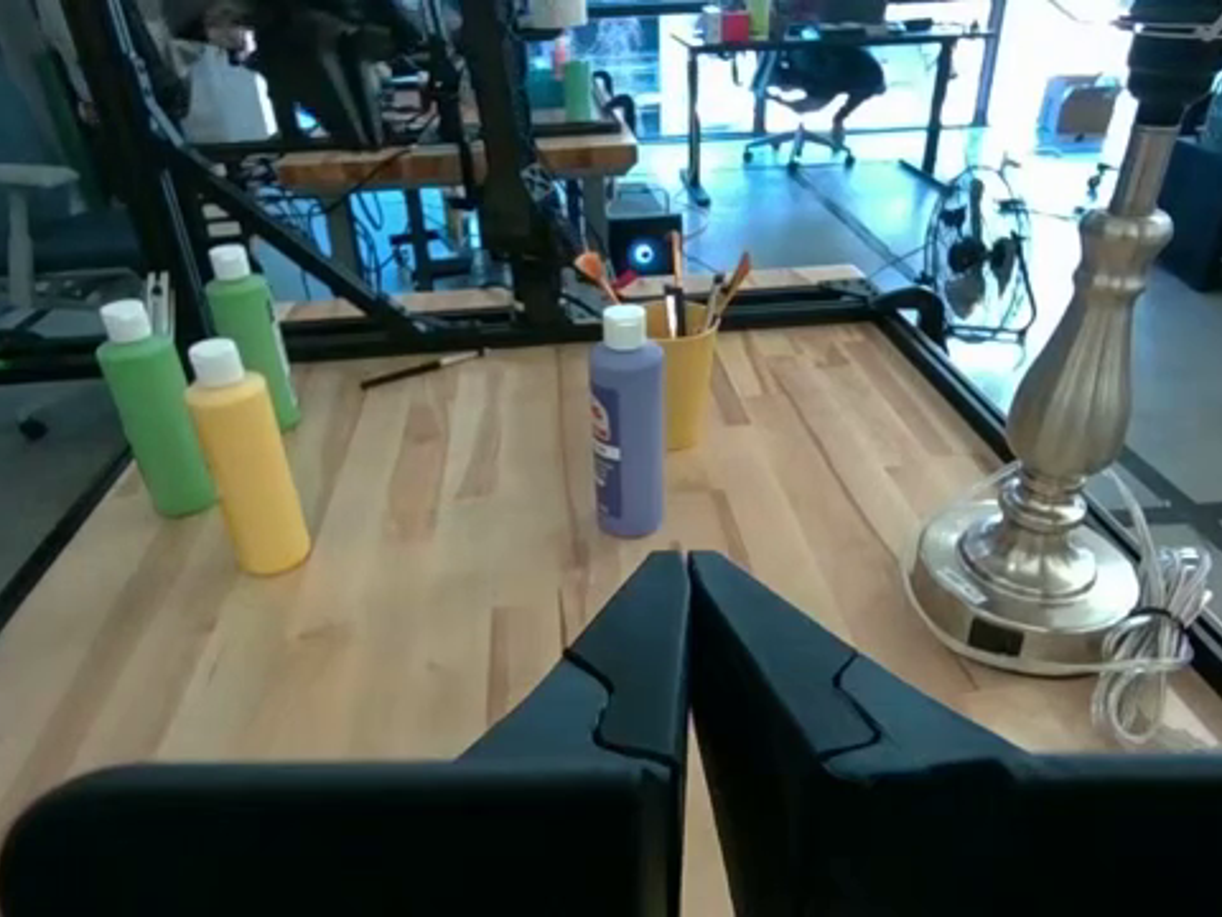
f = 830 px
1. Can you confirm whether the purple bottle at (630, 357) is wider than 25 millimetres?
Yes.
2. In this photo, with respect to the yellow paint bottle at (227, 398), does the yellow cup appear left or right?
Right.
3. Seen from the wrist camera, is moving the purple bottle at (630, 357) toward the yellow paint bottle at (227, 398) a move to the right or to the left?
Left.
